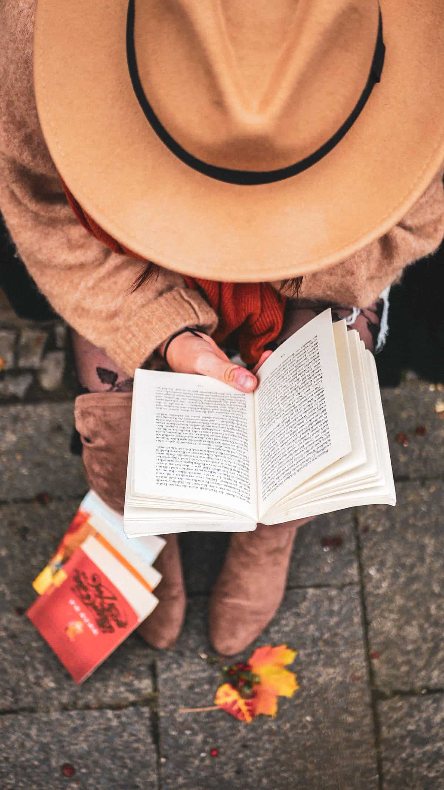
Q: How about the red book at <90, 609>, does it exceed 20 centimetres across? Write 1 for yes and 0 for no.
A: 0
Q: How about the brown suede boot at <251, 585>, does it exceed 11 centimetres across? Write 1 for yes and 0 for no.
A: 0
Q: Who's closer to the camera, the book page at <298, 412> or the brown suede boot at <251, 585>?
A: the book page
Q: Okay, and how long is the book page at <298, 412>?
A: around 19.8 centimetres
